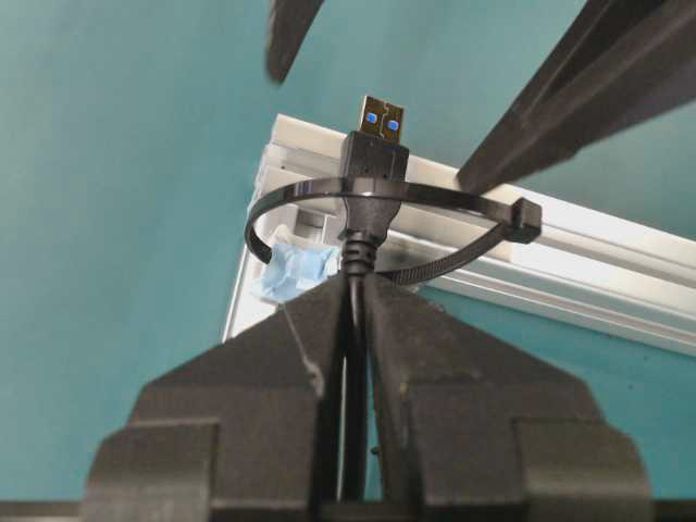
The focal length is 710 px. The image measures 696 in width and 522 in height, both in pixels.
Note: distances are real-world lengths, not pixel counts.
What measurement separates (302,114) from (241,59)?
0.092 feet

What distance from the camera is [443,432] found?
74 millimetres

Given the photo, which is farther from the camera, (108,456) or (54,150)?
(54,150)

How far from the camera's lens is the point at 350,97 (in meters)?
0.24

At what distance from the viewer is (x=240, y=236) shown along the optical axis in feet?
0.70

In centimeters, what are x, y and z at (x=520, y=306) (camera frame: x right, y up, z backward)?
(5.7, -1.1, -22.7)

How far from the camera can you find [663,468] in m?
0.23

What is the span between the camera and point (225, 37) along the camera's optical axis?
23.9cm

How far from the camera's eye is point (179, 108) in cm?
22.4

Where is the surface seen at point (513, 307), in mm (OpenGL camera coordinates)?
(55, -12, -229)

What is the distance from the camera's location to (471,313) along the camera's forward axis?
229mm

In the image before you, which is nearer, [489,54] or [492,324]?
[492,324]

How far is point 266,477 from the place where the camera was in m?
0.07

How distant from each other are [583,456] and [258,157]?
172 mm

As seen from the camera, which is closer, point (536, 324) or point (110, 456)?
point (110, 456)

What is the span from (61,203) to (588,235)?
15.7cm

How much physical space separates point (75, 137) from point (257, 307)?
82 millimetres
